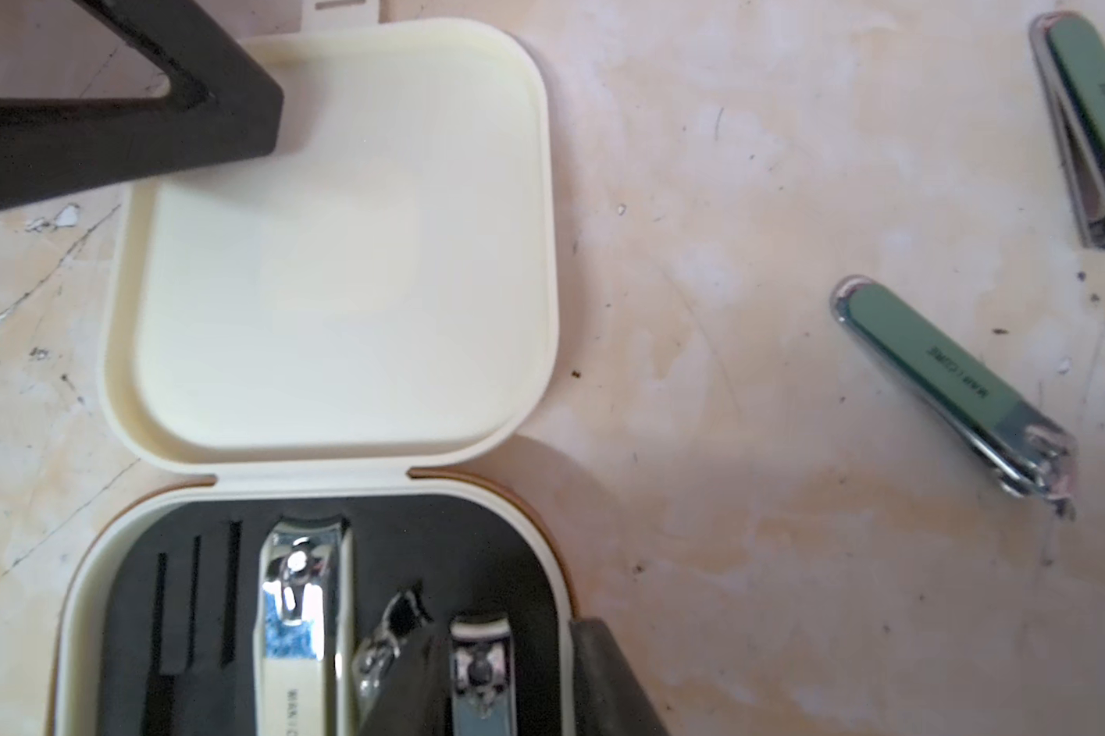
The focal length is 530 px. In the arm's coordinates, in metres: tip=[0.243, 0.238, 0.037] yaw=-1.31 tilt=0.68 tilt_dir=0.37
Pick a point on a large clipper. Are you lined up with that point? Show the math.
Large clipper: at (301, 639)
Spot straight below the gripper: (506, 654)
Error right in the image ≈ -0.043 m
Error up in the image ≈ 0.002 m
Image right, in the arm's axes = (cos(yaw), sin(yaw)) = (cos(-1.31), sin(-1.31)) = (0.258, -0.966)
Image up, in the arm's axes = (-sin(yaw), cos(yaw)) = (0.966, 0.258)
Move = error right × image right + error up × image up = -0.043 × (0.258, -0.966) + 0.002 × (0.966, 0.258) = (-0.009, 0.042) m
New position = tip + move = (0.243, 0.238) + (-0.009, 0.042) = (0.234, 0.280) m
Distance to move = √((-0.009)² + 0.042²) = 0.043 m
Lined up (within 0.02 m)? 0.043 ≥ 0.02, so no
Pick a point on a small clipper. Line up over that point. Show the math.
Small clipper: at (481, 688)
Spot straight below the gripper: (506, 654)
Error right in the image ≈ -0.006 m
Error up in the image ≈ -0.007 m
Image right, in the arm's axes = (cos(yaw), sin(yaw)) = (cos(-1.31), sin(-1.31)) = (0.258, -0.966)
Image up, in the arm's axes = (-sin(yaw), cos(yaw)) = (0.966, 0.258)
Move = error right × image right + error up × image up = -0.006 × (0.258, -0.966) + (-0.007) × (0.966, 0.258) = (-0.008, 0.004) m
New position = tip + move = (0.243, 0.238) + (-0.008, 0.004) = (0.235, 0.242) m
Distance to move = √((-0.008)² + 0.004²) = 0.009 m
Lined up to begin with (within 0.02 m)? 0.009 < 0.02, so yes
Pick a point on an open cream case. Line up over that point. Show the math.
Open cream case: at (340, 234)
Spot straight below the gripper: (506, 654)
Error right in the image ≈ -0.045 m
Error up in the image ≈ 0.091 m
Image right, in the arm's axes = (cos(yaw), sin(yaw)) = (cos(-1.31), sin(-1.31)) = (0.258, -0.966)
Image up, in the arm's axes = (-sin(yaw), cos(yaw)) = (0.966, 0.258)
Move = error right × image right + error up × image up = -0.045 × (0.258, -0.966) + 0.091 × (0.966, 0.258) = (0.076, 0.067) m
New position = tip + move = (0.243, 0.238) + (0.076, 0.067) = (0.319, 0.305) m
Distance to move = √(0.076² + 0.067²) = 0.101 m
Lined up to begin with (within 0.02 m)? 0.101 ≥ 0.02, so no
